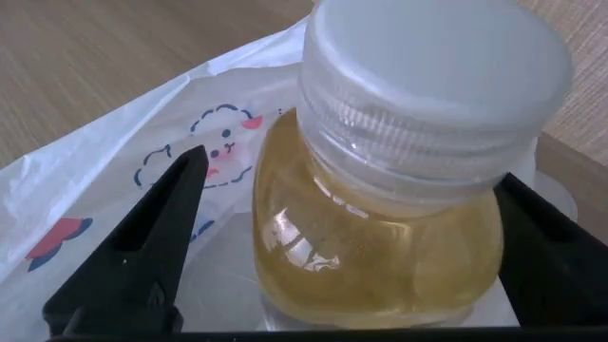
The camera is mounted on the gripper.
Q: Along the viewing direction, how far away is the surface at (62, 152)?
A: 5.2 inches
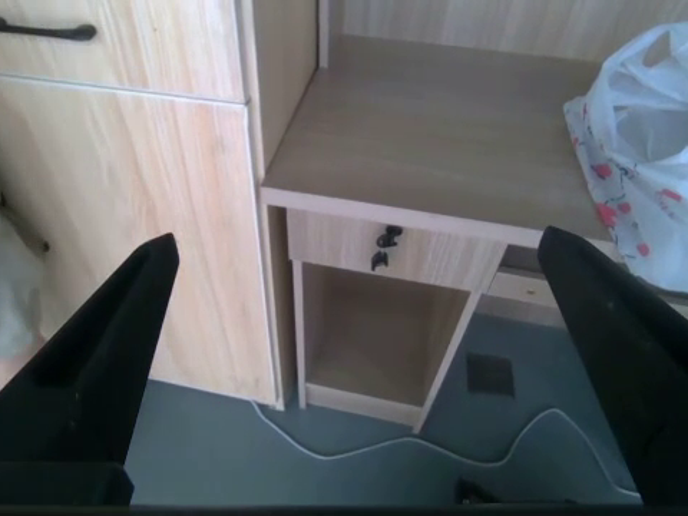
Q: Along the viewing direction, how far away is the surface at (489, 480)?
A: 40.1 inches
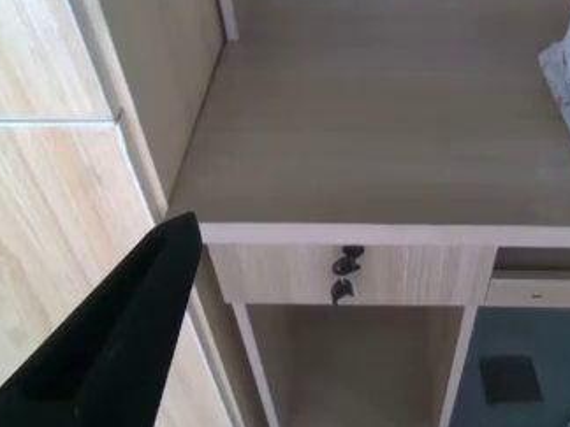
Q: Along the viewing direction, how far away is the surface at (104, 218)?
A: 21.5 inches
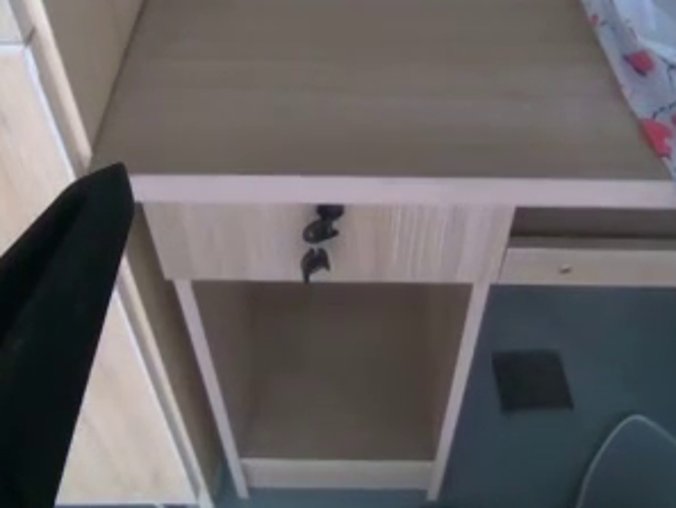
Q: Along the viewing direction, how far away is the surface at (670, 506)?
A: 41.7 inches
